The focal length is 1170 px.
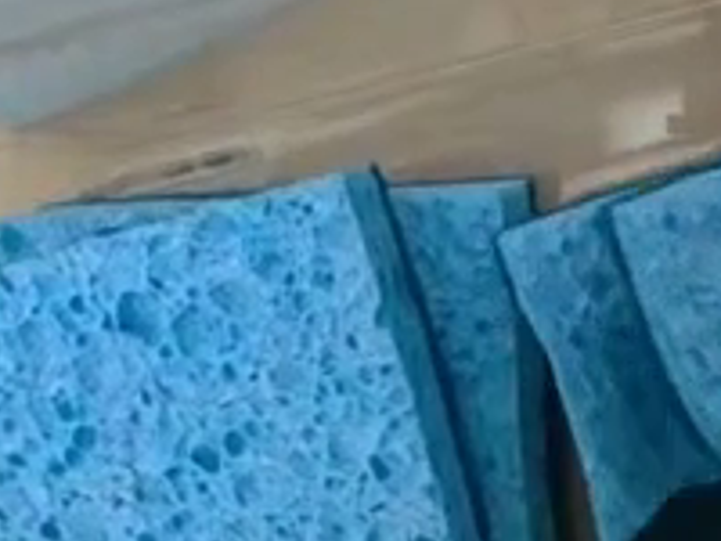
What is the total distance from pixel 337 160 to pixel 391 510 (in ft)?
0.169

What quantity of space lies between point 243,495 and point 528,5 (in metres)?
0.066

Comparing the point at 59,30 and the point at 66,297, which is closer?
the point at 66,297

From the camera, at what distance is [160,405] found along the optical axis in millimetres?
125

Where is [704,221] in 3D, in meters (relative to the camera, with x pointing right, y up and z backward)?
(0.031, 0.004, -0.101)

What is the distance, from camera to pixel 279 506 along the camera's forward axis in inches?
4.83

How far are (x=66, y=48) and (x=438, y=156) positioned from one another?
1.99 inches

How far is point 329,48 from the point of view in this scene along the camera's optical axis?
0.500ft

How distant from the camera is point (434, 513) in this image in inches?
4.66

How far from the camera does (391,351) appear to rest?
0.385 ft

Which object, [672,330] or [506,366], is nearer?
[672,330]

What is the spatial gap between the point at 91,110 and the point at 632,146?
0.232 feet

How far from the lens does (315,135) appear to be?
0.155 meters

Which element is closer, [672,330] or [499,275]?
[672,330]

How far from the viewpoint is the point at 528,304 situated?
115 millimetres

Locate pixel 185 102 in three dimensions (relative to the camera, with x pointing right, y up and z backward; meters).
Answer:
(-0.021, 0.021, -0.160)

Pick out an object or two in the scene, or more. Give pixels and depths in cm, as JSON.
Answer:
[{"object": "sponges", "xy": [593, 445], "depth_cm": 11.3}]

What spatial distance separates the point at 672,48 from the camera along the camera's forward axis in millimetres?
137
